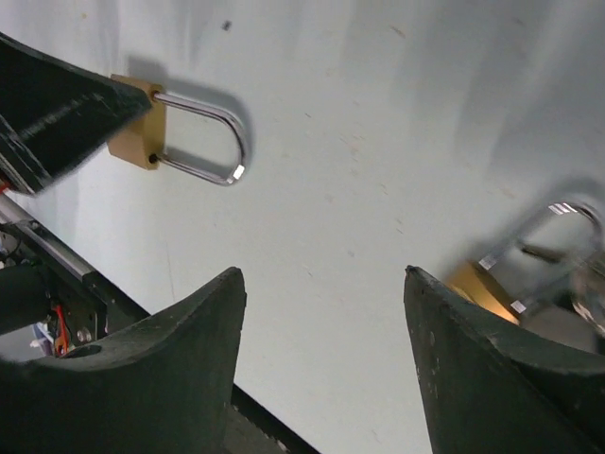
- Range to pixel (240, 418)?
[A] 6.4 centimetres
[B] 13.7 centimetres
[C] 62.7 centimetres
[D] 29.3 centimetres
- D
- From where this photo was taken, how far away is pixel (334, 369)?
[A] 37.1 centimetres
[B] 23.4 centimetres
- B
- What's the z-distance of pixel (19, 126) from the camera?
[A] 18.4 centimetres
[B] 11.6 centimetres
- A
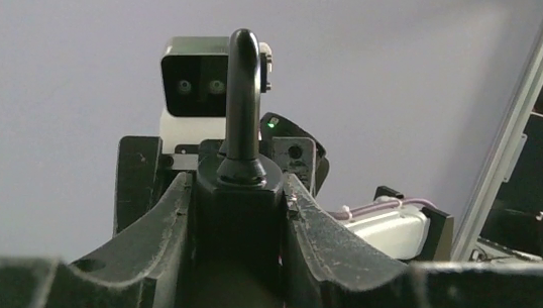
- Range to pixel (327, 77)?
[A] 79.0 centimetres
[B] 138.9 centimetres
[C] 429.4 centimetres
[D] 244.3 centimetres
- A
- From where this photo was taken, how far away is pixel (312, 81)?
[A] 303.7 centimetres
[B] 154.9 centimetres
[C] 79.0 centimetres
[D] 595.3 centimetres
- C
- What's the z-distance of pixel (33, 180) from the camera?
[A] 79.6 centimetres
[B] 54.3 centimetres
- A
